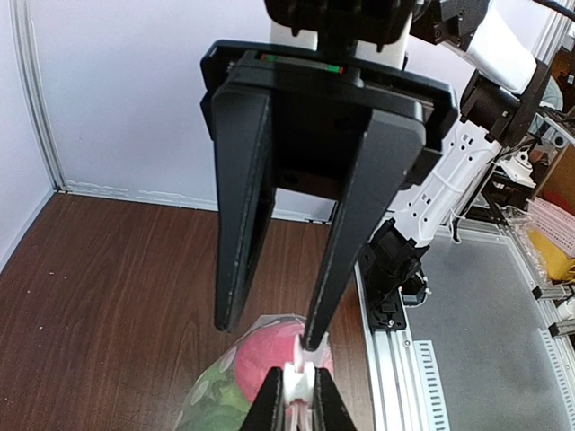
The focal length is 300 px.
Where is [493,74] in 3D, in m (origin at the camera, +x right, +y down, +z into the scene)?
(0.213, -0.162, 0.249)

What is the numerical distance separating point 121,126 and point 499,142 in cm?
67.1

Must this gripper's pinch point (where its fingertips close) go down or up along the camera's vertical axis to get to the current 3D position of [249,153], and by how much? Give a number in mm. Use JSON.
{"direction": "up", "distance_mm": 74}

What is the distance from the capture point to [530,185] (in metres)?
1.007

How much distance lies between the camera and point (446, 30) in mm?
149

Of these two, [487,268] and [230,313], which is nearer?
[230,313]

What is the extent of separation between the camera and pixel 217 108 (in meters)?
0.091

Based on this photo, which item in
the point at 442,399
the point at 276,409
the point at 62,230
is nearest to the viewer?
the point at 276,409

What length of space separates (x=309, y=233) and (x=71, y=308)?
47.7cm

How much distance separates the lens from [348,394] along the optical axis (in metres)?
0.396

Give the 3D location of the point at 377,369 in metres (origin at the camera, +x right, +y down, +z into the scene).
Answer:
(0.131, 0.230, 0.430)

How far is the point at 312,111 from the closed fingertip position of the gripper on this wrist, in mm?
92

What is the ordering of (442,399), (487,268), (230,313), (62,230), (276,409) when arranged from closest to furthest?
1. (276,409)
2. (230,313)
3. (442,399)
4. (62,230)
5. (487,268)

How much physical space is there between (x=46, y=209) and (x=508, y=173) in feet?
5.086

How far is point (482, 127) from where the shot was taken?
1.089 feet

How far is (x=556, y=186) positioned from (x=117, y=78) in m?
3.162

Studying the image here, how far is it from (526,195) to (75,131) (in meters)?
1.609

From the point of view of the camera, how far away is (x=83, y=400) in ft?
0.994

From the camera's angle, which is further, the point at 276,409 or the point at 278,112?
the point at 278,112

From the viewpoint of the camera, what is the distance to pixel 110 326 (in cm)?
39.6

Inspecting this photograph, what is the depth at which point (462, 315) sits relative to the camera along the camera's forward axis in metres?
0.528

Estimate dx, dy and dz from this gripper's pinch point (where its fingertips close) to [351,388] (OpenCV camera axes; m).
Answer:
(0.084, 0.193, 0.311)

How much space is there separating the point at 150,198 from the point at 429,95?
2.155 ft

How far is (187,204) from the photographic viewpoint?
2.035 feet

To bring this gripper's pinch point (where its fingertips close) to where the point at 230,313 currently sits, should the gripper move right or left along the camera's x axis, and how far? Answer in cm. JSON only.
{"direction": "left", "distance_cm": 2.1}

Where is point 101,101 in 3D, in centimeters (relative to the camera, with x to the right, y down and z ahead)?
(-39.2, -24.9, 49.4)

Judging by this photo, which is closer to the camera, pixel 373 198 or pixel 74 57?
pixel 373 198
